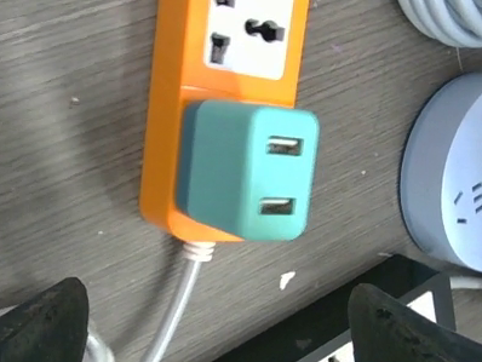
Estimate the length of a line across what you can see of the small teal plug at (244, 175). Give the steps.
Physical size ≈ 3.7 cm
Edge pixels: (237, 235), (254, 105)
Size in the image = √((254 − 237)² + (235 − 105)²) = 131 px
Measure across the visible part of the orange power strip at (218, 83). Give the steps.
Physical size ≈ 5.5 cm
Edge pixels: (152, 77), (295, 92)
Size in the image = √((295 − 152)² + (92 − 77)²) = 144 px
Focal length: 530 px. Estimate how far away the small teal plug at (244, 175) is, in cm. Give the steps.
Distance from the camera = focal length × physical size / size in the image = 530 × 3.7 / 131 = 15.0 cm
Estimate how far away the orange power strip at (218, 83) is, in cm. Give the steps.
Distance from the camera = focal length × physical size / size in the image = 530 × 5.5 / 144 = 20.2 cm
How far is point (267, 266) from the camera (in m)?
0.255
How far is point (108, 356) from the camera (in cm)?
21.1
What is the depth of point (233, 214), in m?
0.154
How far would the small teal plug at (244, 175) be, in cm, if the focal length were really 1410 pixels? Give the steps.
Distance from the camera = focal length × physical size / size in the image = 1410 × 3.7 / 131 = 39.8 cm
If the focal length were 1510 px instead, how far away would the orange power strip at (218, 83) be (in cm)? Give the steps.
Distance from the camera = focal length × physical size / size in the image = 1510 × 5.5 / 144 = 57.7 cm
